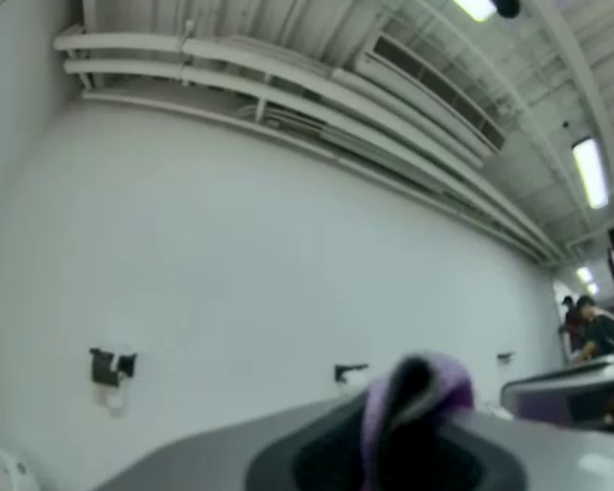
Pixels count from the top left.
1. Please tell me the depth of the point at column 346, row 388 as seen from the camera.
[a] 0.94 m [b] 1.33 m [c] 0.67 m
a
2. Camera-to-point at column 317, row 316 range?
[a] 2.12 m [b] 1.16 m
b
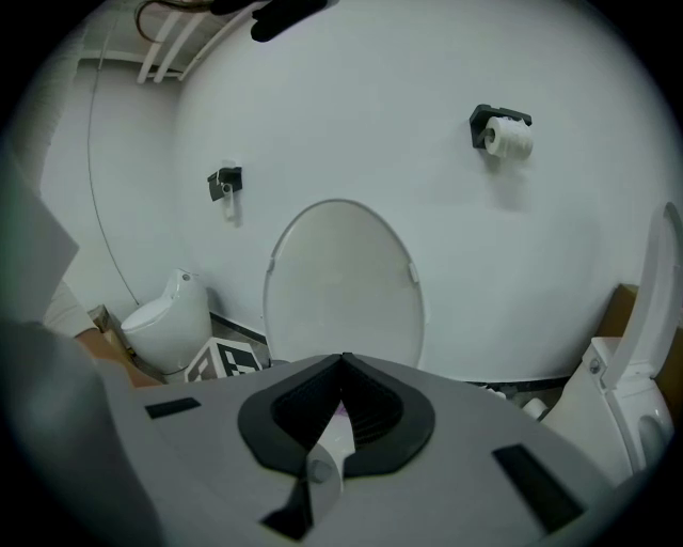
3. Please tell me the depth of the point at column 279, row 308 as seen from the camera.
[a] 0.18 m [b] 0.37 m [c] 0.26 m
b
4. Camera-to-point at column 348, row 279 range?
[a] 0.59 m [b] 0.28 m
b
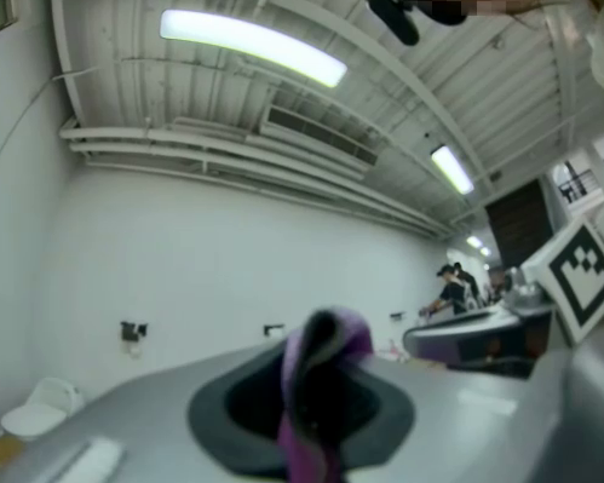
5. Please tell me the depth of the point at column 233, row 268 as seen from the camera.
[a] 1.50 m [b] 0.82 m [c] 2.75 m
a
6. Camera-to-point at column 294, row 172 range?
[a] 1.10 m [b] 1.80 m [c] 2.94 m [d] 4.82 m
b
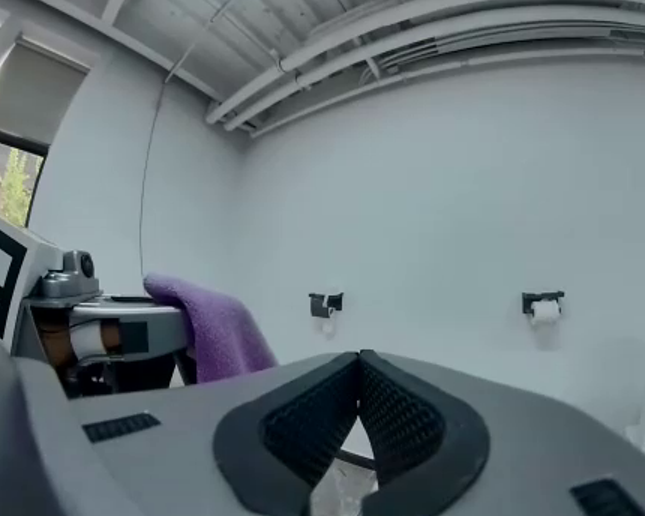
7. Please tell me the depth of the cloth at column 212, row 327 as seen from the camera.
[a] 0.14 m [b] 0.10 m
a
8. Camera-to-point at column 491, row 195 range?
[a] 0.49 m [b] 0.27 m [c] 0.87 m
c
